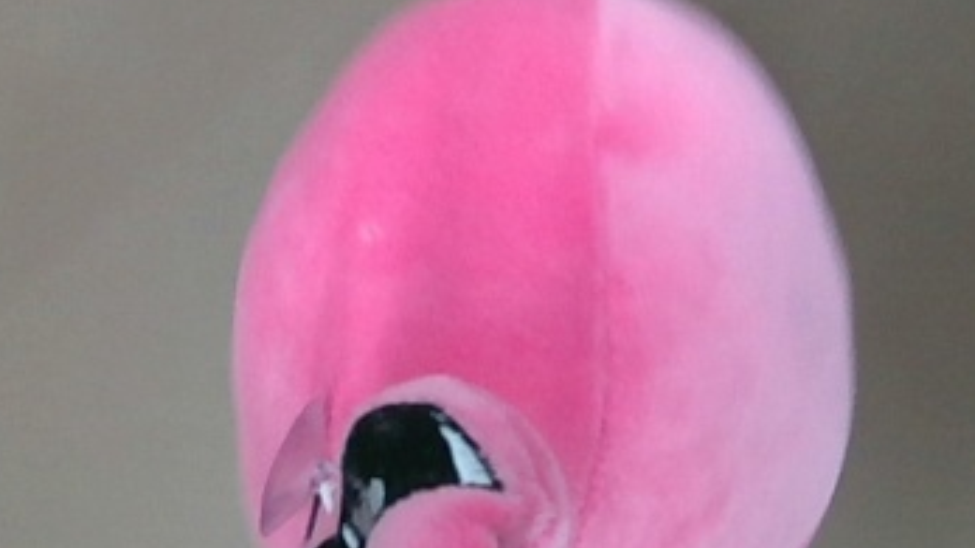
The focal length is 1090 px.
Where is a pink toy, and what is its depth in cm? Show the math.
Location: (546, 282)
Opposite edges: (243, 460), (844, 275)
Size in the image = √((844 - 243)² + (460 - 275)²) = 629 px
Physical size ≈ 11.5 cm
Depth = focal length · physical size / size in the image = 1090 · 11.5 / 629 = 19.9 cm
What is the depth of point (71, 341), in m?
0.598
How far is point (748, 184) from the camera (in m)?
0.197
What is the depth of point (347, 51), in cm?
53.8
